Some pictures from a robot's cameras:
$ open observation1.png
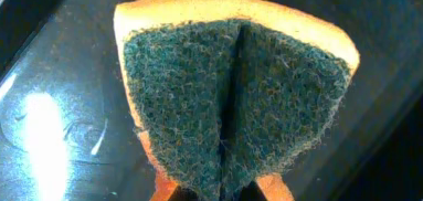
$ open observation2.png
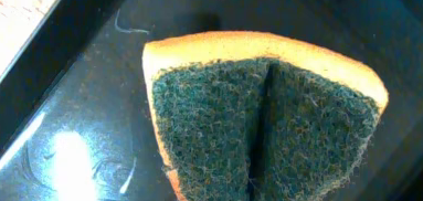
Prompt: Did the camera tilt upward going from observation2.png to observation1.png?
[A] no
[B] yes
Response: A

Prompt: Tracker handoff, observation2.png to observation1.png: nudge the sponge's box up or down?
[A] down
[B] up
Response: B

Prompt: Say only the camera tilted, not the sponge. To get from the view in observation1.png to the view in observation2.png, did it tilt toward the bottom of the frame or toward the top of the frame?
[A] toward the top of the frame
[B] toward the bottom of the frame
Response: A

